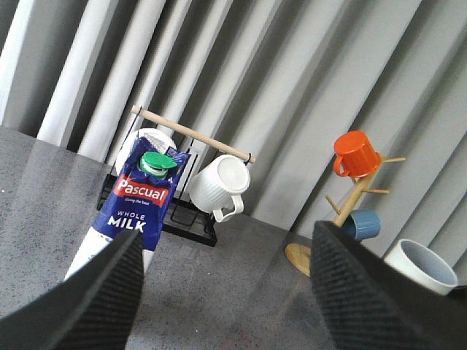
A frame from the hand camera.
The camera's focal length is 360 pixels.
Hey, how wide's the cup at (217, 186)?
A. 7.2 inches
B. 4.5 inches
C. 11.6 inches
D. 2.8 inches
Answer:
B
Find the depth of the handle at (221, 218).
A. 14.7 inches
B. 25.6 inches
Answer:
B
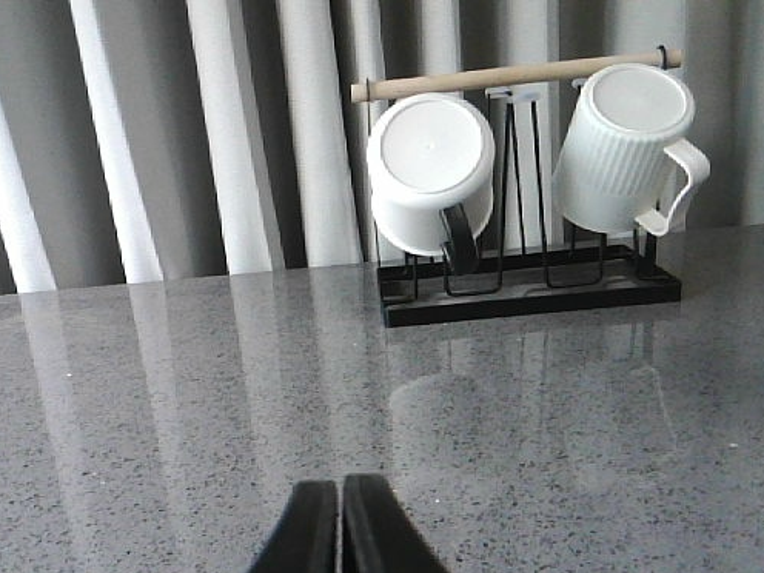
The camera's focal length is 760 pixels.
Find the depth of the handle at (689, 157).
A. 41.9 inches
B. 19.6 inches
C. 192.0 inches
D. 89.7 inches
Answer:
B
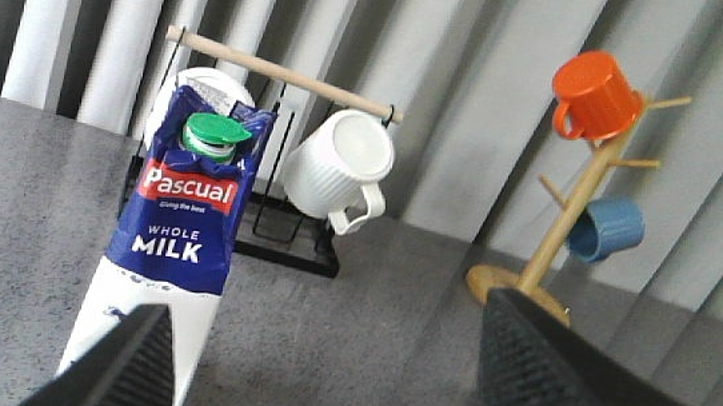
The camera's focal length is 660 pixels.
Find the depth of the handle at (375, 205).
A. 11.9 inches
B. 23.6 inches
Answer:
B
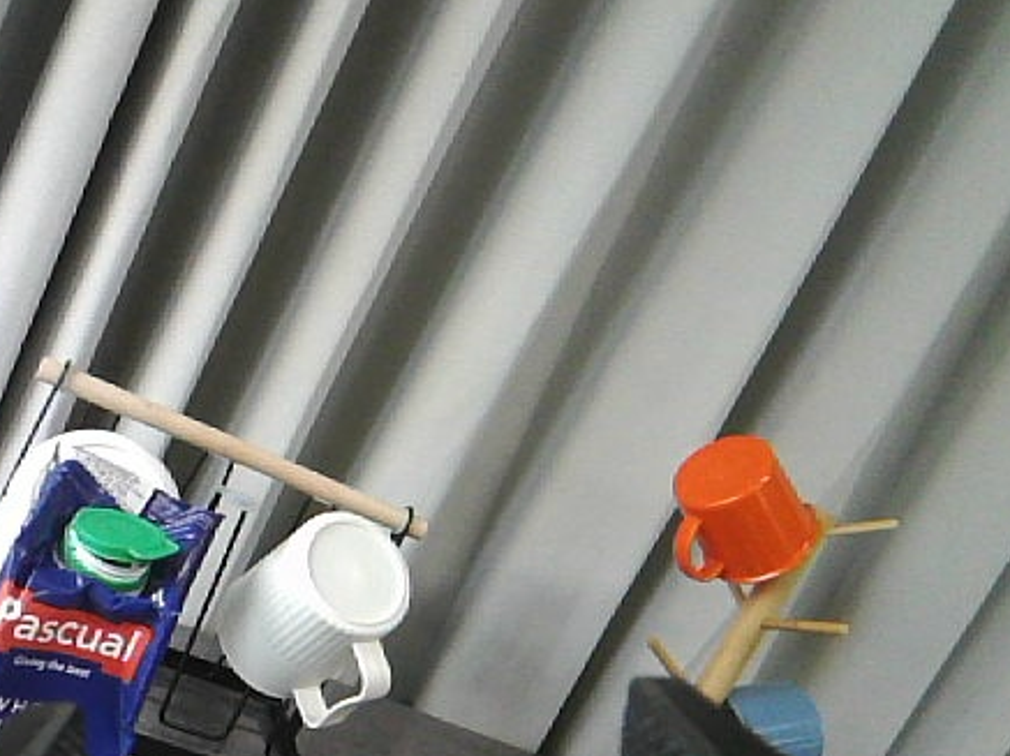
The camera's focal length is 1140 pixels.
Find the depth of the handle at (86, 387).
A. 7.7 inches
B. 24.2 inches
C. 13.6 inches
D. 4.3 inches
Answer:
B
